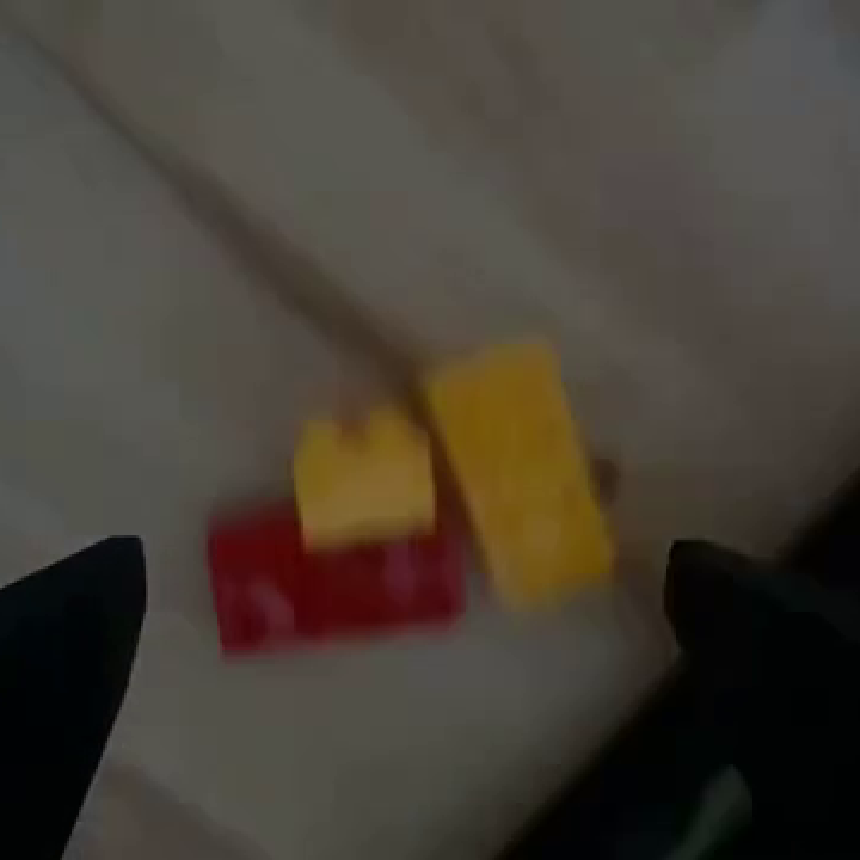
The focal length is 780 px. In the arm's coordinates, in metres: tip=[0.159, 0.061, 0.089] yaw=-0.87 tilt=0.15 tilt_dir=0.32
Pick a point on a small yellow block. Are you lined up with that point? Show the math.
Small yellow block: pixel (500, 404)
Going straight down, the gripper lands at: (363, 432)
Offset right in the image ≈ 0.033 m
Offset up in the image ≈ 0.007 m
Image right, in the arm's axes = (cos(yaw), sin(yaw)) = (cos(-0.87), sin(-0.87)) = (0.645, -0.764)
Image up, in the arm's axes = (-sin(yaw), cos(yaw)) = (0.764, 0.645)
Move = offset right * image right + offset up * image up = 0.033 * (0.645, -0.764) + 0.007 * (0.764, 0.645) = (0.027, -0.021) m
Goal = tip + move = (0.159, 0.061) + (0.027, -0.021) = (0.186, 0.040) m
Length of the move = sqrt(0.027^2 + (-0.021)^2) = 0.034 m
Lined up (within 0.02 m)? 0.034 >= 0.02, so no
